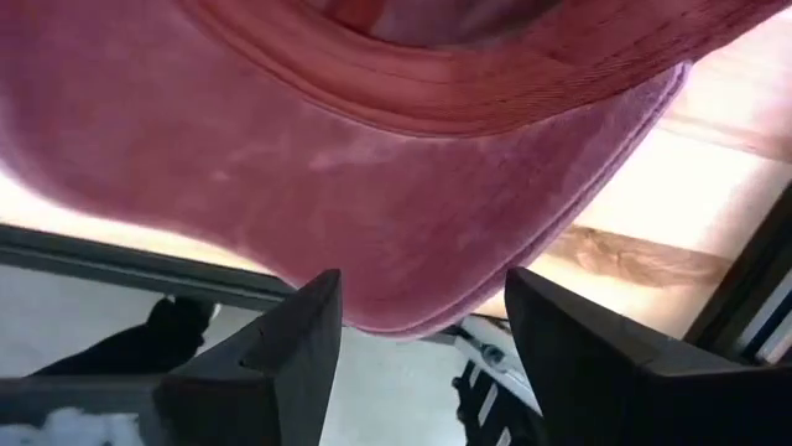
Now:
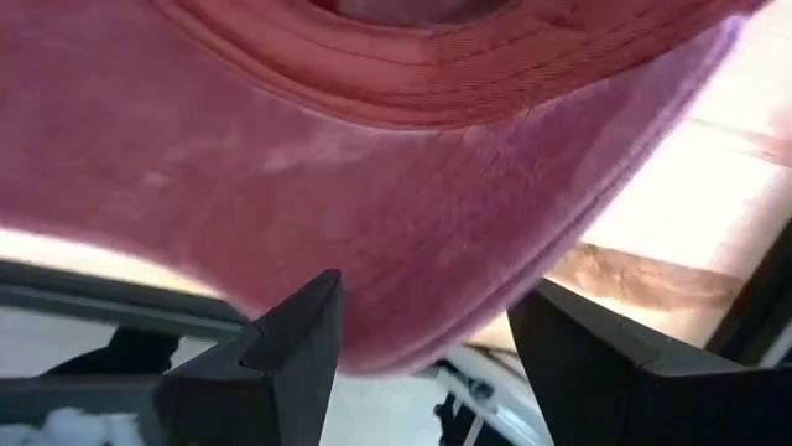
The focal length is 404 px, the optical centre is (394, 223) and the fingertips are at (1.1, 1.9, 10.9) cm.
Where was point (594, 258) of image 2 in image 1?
[593, 240]
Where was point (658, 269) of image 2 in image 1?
[652, 250]
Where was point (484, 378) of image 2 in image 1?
[495, 345]
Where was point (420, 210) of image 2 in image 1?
[440, 203]
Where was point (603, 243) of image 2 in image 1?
[601, 227]
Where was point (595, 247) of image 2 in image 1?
[594, 230]
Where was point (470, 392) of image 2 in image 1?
[483, 355]
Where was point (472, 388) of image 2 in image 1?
[484, 352]
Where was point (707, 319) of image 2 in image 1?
[698, 293]
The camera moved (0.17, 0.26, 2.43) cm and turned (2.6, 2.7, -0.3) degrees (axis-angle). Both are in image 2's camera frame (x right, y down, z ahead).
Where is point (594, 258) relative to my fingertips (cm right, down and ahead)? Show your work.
In image 1: (593, 240)
Lens distortion: small
Corrected for the turn = (593, 240) rotated by (-2.6, -2.7, 0.3) degrees = (570, 259)
Shift in x = 570 - 594 = -24 px
Pixels from centre = 570 - 394 = 176 px
Depth = (focal length * move right - pixels from centre * move ahead) / shift = (404 * 0.17 - 176 * 2.43) / (-24) = (68.68 - 427.68) / (-24) = -359 / (-24) = 15.0 cm
Right of the camera = (x - centre x) * depth / focal length = (594 - 394) * 15.0 / 404 = 7.4 cm
Down from the camera = (y - centre y) * depth / focal length = (258 - 223) * 15.0 / 404 = 1.3 cm
From the fingertips = (right, down, depth) - fingertips = (7.4, 1.3, 15.0) - (1.1, 1.9, 10.9) = (6.3, -0.6, 4.1) cm
Between the fingers? no
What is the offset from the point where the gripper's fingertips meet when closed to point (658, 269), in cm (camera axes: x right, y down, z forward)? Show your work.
In image 1: (652, 250)
Lens distortion: small
Corrected for the turn = (652, 250) rotated by (-2.6, -2.7, 0.3) degrees = (627, 269)
Shift in x = 627 - 658 = -31 px
Pixels from centre = 627 - 394 = 233 px
Depth = (focal length * move right - pixels from centre * move ahead) / shift = (404 * 0.17 - 233 * 2.43) / (-31) = (68.68 - 566.19) / (-31) = -497.51 / (-31) = 16.0 cm
Right of the camera: about 10.6 cm
Down from the camera: about 1.9 cm
From the fingertips = (right, down, depth) - fingertips = (10.6, 1.9, 16.0) - (1.1, 1.9, 10.9) = (9.5, 0.0, 5.1) cm
Between the fingers? no
